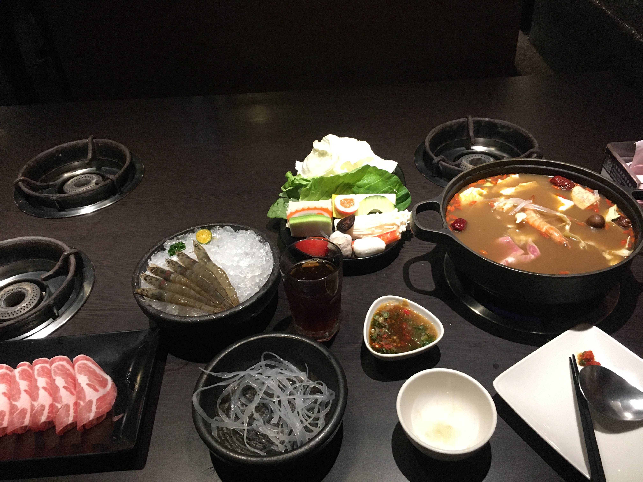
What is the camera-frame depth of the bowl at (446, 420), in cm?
56.7
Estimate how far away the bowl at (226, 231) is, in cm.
73.7
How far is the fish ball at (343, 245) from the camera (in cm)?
77.9
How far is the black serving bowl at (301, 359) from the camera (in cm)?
59.2
